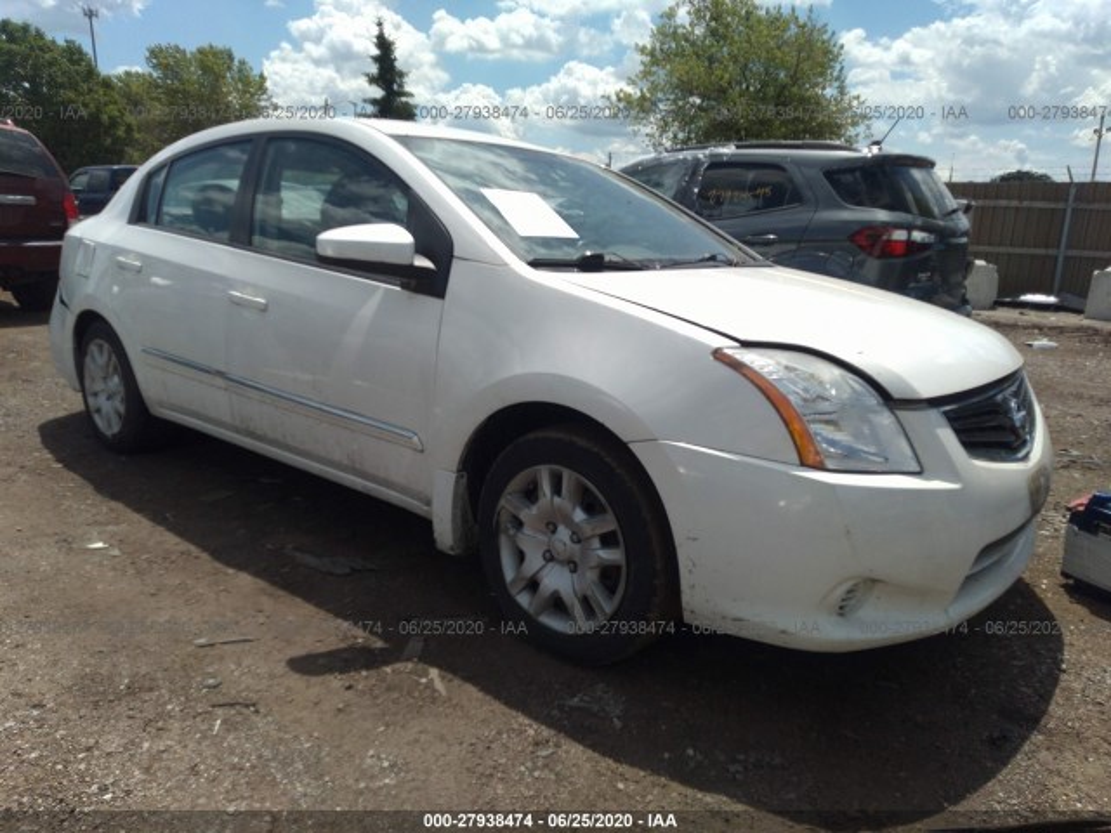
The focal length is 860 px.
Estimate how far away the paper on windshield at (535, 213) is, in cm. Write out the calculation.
Edges: (481, 189), (578, 238)
Actual size ≈ 39.3 cm
Size in pixels = √((578 − 481)² + (238 − 189)²) = 109 px
Depth = focal length × actual size ÷ size in pixels = 860 × 39.3 ÷ 109 = 310.1 cm
